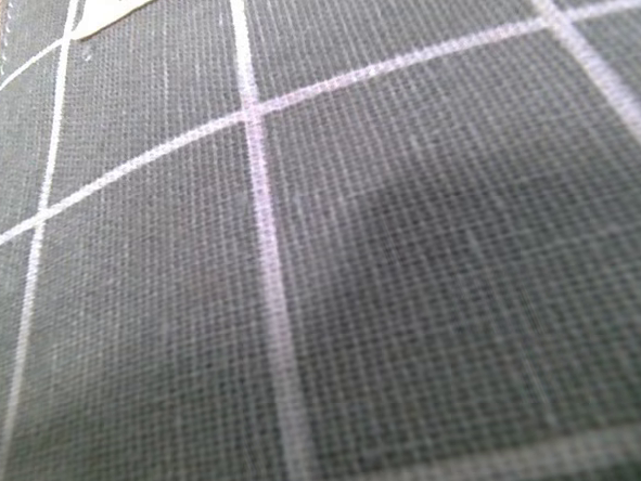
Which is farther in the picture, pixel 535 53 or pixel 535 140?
pixel 535 140

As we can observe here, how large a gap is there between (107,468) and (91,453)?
0.038 metres

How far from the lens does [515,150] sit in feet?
0.340

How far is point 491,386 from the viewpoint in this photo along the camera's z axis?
0.300 ft

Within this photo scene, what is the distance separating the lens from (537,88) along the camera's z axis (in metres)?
0.062

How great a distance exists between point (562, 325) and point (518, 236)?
0.021 m

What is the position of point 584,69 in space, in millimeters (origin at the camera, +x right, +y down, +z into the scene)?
(36, -23, 60)

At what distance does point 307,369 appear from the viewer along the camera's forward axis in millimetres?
74

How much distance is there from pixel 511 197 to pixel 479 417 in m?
0.050

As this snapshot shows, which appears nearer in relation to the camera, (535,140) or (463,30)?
(463,30)

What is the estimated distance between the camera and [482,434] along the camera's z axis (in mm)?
88

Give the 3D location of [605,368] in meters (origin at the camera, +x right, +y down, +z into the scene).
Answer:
(0.058, 0.026, 0.088)

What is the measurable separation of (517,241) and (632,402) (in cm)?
3.8

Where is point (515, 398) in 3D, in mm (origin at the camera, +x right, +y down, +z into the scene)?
(41, 33, 91)

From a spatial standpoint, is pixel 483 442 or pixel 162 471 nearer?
pixel 162 471

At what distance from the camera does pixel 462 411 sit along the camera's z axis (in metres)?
0.090

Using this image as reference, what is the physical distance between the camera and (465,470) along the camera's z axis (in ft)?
0.261

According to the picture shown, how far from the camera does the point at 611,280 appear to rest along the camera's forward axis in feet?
0.302

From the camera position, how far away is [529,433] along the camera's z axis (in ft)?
0.290

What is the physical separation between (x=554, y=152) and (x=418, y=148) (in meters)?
0.047

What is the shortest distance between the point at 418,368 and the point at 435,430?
0.068 ft
